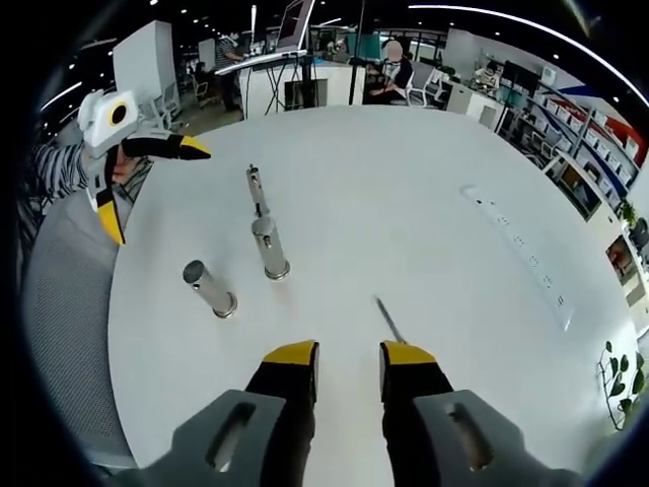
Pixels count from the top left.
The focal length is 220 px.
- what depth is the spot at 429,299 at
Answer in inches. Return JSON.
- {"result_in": 8}
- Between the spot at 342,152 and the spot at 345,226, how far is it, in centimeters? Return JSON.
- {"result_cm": 18}
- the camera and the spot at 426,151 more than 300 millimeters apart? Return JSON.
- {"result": true}
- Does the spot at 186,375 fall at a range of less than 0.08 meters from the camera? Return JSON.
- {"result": false}
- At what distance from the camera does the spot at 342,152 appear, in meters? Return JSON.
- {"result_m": 0.35}
